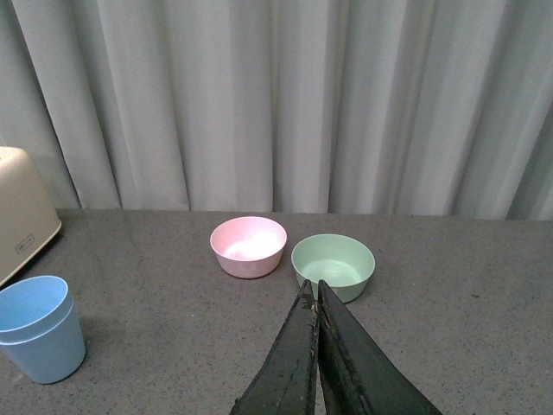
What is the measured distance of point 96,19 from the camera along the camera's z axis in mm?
537

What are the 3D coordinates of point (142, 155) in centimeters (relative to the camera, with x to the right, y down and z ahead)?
(-24.8, -10.4, 62.9)

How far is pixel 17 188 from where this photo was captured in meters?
0.519

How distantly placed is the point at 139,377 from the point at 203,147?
400 millimetres

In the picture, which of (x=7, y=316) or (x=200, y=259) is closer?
(x=7, y=316)

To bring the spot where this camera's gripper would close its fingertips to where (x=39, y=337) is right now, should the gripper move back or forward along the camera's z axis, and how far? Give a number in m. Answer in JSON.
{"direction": "forward", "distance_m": 0.233}

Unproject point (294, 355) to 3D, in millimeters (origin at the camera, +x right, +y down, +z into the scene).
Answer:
(3, 29, 70)

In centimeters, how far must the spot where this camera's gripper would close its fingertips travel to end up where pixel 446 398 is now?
36.0

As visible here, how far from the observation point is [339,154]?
677mm

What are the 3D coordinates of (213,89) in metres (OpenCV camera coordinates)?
(-0.106, -0.205, 0.577)

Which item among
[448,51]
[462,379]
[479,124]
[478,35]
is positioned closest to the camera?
[462,379]

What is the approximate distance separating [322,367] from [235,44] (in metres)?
0.542

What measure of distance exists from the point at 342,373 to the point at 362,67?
23.92 inches

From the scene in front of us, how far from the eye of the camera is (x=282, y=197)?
0.715 metres

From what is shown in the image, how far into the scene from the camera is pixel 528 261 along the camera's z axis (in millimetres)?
563

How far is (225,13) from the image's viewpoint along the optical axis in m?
0.511

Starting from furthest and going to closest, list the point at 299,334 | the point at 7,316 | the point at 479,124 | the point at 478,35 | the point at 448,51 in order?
the point at 479,124 > the point at 448,51 > the point at 478,35 > the point at 7,316 > the point at 299,334

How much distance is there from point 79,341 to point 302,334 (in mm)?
402

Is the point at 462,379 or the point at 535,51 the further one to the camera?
the point at 535,51

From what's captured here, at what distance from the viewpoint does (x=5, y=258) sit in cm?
50.0

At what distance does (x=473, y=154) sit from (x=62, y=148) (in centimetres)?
77.8

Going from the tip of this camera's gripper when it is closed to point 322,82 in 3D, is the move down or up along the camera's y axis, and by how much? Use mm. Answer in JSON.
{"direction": "up", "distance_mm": 236}

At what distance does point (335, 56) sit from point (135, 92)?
1.094ft

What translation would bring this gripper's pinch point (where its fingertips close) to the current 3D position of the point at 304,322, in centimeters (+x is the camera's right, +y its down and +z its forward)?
(-0.1, 0.3, -2.0)

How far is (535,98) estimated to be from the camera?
1.884 feet

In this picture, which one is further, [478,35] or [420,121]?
[420,121]

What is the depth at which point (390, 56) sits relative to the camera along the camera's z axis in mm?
556
